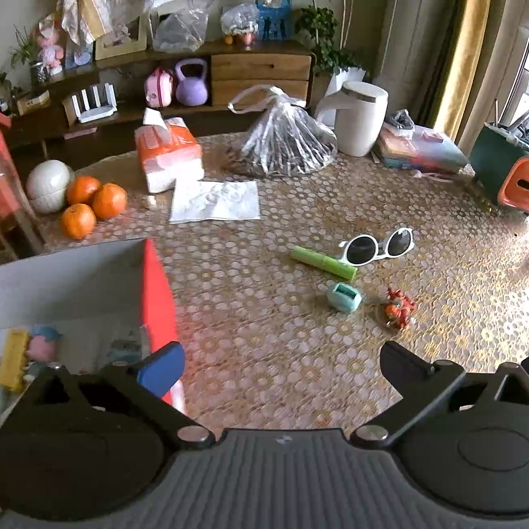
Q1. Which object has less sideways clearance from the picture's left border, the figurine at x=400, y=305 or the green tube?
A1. The green tube.

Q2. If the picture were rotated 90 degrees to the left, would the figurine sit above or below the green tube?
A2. Above.

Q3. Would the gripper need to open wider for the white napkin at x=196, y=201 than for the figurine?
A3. Yes.

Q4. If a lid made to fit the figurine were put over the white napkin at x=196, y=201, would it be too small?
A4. Yes.

